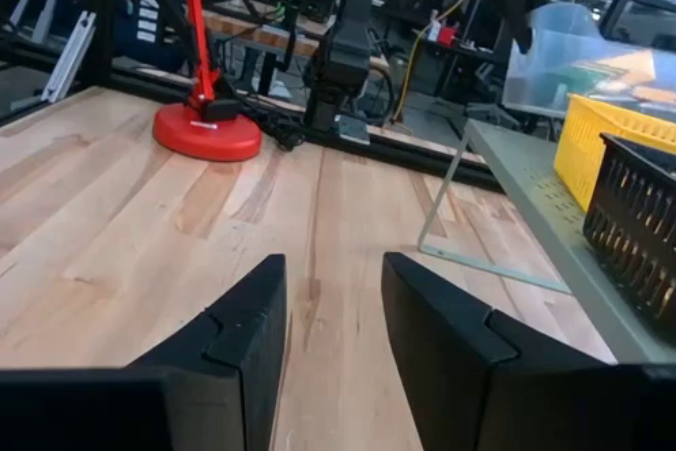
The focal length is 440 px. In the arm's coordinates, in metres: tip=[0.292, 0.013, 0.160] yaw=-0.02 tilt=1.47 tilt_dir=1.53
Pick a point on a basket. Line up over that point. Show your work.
Basket: at (663, 218)
Where the gripper would land: below the picture
Gap right in the picture ≈ 0.131 m
Gap up in the picture ≈ 0.062 m
Picture right, in the arm's axes = (cos(yaw), sin(yaw)) = (cos(-0.02), sin(-0.02)) = (1.000, -0.020)
Picture up, in the arm's axes = (-sin(yaw), cos(yaw)) = (0.020, 1.000)
Move = gap right × picture right + gap up × picture up = 0.131 × (1.000, -0.020) + 0.062 × (0.020, 1.000) = (0.132, 0.059) m
Goal = tip + move = (0.292, 0.013) + (0.132, 0.059) = (0.424, 0.072) m
Length of the move = √(0.132² + 0.059²) = 0.145 m
Already lined up (within 0.02 m)? 0.145 ≥ 0.02, so no
